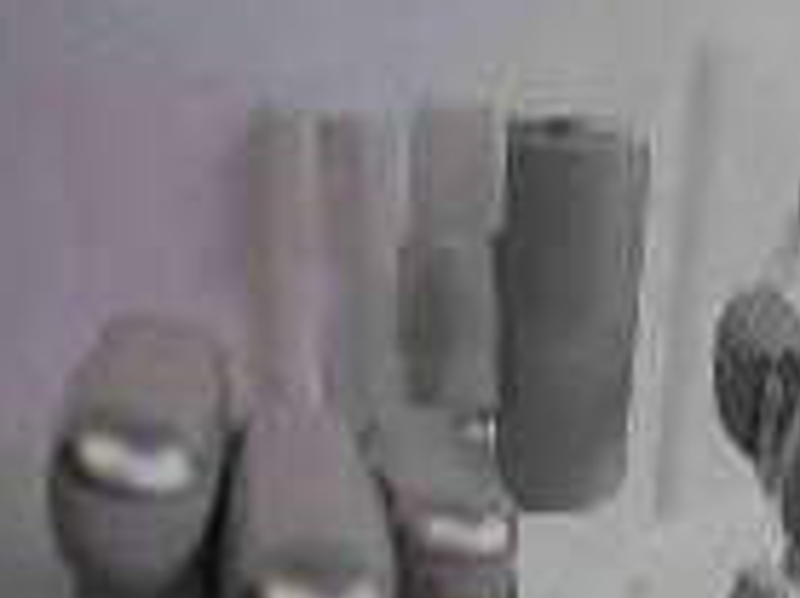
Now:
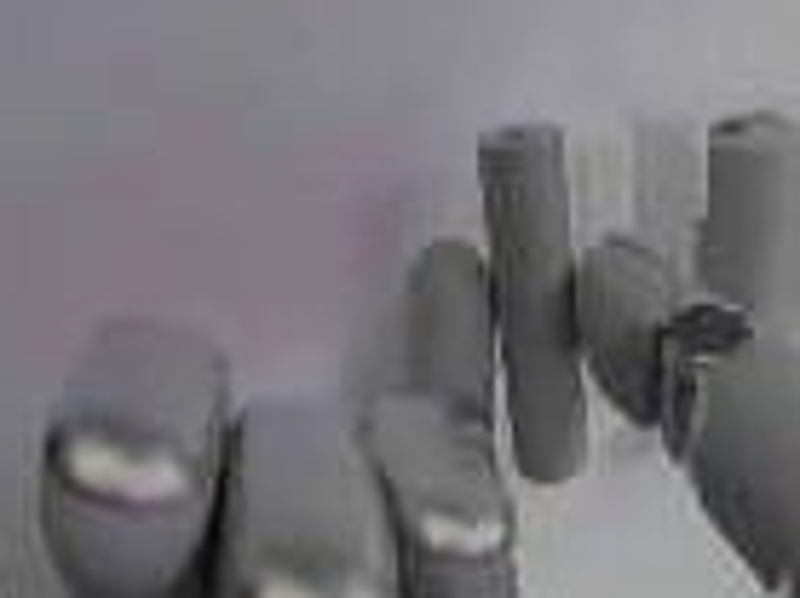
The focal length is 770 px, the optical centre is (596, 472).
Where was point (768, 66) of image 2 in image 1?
[652, 98]
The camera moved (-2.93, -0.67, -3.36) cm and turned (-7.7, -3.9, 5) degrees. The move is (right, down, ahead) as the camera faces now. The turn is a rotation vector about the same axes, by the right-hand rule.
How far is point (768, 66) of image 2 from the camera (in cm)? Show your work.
Match in image 1: (652, 98)
Lens distortion: too large to triangulate
Depth ≈ 19.7 cm
